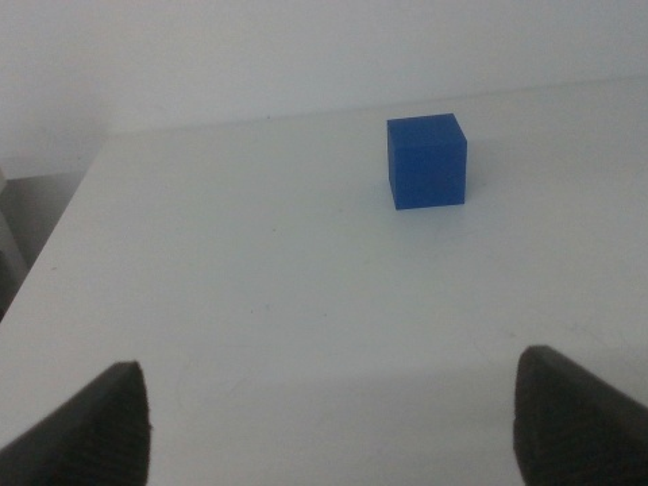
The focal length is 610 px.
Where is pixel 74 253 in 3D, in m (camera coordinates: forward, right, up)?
(0.454, -0.185, -0.008)

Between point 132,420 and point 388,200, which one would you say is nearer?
point 132,420

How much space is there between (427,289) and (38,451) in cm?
30.5

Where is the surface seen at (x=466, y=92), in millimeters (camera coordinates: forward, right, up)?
(616, 143, 151)

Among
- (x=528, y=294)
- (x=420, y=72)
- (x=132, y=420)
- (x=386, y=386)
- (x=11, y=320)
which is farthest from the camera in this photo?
(x=420, y=72)

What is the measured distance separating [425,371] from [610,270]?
13.7cm

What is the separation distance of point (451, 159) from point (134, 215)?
0.831ft

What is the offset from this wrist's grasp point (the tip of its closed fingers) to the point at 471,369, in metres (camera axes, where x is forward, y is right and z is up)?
(0.194, 0.072, -0.035)

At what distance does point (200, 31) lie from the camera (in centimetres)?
57.9

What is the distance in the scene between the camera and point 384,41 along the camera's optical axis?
0.59m

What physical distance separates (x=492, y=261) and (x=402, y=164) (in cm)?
9.2

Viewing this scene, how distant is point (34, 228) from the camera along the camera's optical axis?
2.293 feet

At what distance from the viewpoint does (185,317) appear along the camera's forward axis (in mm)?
376

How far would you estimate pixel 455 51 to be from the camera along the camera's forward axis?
59.3 centimetres

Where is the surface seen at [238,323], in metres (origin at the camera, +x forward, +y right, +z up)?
(0.365, -0.051, -0.048)

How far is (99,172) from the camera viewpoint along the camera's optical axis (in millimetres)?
573

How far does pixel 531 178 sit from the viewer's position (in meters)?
0.47

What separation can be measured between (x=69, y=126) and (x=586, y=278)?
51.5cm

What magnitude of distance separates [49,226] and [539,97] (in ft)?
1.79

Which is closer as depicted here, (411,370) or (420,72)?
(411,370)

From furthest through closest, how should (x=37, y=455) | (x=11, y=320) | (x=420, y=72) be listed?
(x=420, y=72) > (x=11, y=320) > (x=37, y=455)

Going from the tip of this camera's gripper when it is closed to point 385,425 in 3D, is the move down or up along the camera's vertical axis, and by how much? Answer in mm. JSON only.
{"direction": "down", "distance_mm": 57}

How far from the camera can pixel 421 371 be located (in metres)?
0.32

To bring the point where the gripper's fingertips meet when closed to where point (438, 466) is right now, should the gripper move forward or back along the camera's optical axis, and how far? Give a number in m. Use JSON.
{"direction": "forward", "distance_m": 0.150}

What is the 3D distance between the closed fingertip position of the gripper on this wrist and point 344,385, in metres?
0.20

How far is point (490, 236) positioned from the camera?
0.41m

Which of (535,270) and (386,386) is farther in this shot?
(535,270)
